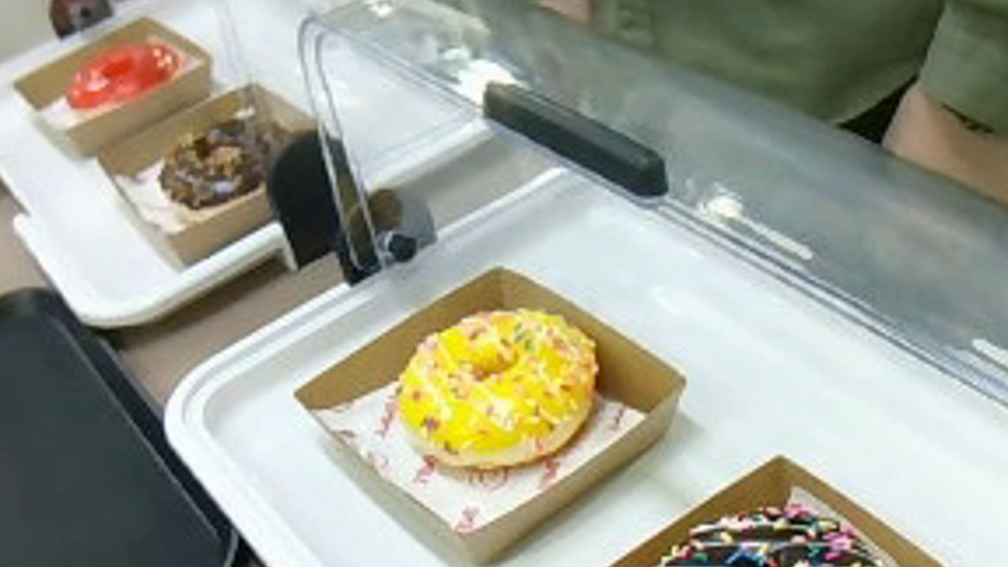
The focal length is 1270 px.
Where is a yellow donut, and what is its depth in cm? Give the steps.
Position in the image: (495, 386)
Endpoints: (400, 388), (593, 388)
Size in the image = 593 - 400 = 193 px
Physical size: about 9.1 cm
Depth = focal length * physical size / size in the image = 1270 * 9.1 / 193 = 59.9 cm
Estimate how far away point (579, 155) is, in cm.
41.2
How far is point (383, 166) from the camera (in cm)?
66.2
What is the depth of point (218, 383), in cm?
62.5
